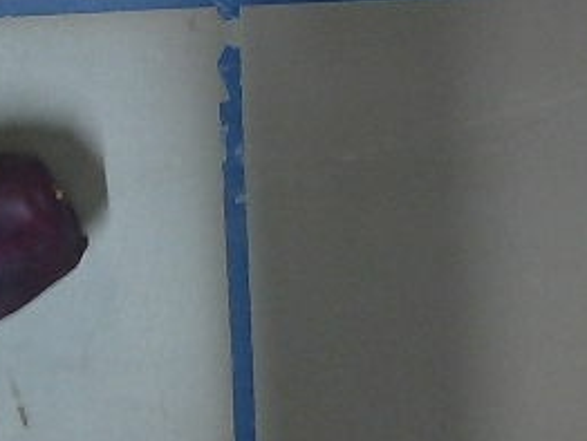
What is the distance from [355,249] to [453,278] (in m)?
0.044

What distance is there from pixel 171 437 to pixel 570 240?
19.5 centimetres

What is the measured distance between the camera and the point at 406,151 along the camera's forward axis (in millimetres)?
447

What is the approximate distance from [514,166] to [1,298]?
0.720 feet

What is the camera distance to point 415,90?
440mm

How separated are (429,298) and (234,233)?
0.089 m

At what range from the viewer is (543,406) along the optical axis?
1.600 feet

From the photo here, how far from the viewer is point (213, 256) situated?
1.493 feet

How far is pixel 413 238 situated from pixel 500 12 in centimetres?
10.2

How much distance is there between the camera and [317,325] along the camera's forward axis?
46.8 centimetres

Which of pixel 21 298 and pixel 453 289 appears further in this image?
pixel 453 289

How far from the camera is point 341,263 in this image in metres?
0.460

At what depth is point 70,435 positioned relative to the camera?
1.560 feet

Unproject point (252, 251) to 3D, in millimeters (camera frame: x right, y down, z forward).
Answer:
(-18, 13, 456)

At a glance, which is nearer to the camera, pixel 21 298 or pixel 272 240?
pixel 21 298

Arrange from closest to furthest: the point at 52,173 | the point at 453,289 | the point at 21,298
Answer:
1. the point at 21,298
2. the point at 52,173
3. the point at 453,289

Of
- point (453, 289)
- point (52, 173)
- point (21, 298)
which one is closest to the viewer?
point (21, 298)

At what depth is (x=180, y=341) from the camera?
1.529 ft

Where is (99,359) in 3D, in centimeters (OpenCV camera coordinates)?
(-8.7, 6.2, 46.6)

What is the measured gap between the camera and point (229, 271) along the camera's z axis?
45.8 centimetres

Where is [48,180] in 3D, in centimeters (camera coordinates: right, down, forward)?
(-9.7, -1.5, 40.4)

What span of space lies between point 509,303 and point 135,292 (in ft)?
0.532
